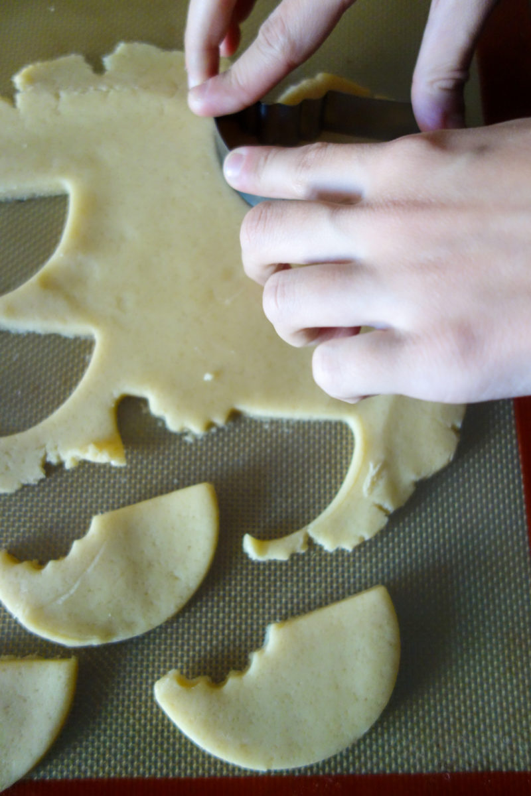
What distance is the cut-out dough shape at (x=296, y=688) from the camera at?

10.3 in

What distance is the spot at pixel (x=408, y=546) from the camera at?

11.1 in

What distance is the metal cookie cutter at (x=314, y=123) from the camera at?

11.7 in

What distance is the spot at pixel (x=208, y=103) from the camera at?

10.7 in

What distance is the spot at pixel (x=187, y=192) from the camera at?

11.7 in

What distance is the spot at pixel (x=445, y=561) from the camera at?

11.1 in

